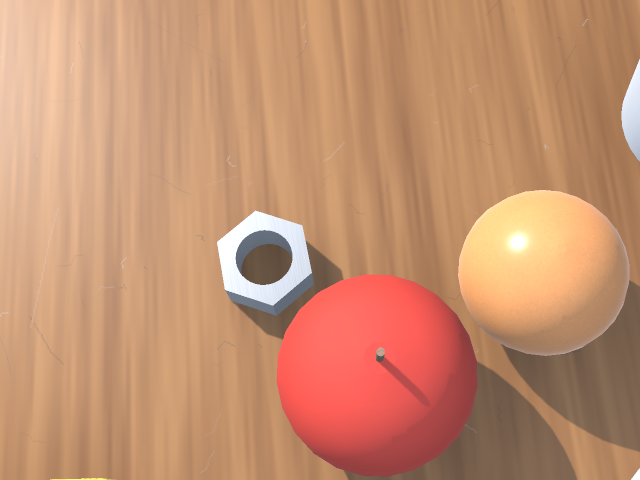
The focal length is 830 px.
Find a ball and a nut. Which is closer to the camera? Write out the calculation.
Ball: pixel (543, 272), depth ≈ 25.9 cm
Nut: pixel (253, 238), depth ≈ 31.2 cm
Depths: 25.9 < 31.2
Closer: ball
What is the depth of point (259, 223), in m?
0.307
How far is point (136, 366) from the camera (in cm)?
31.0
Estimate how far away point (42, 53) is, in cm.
35.2
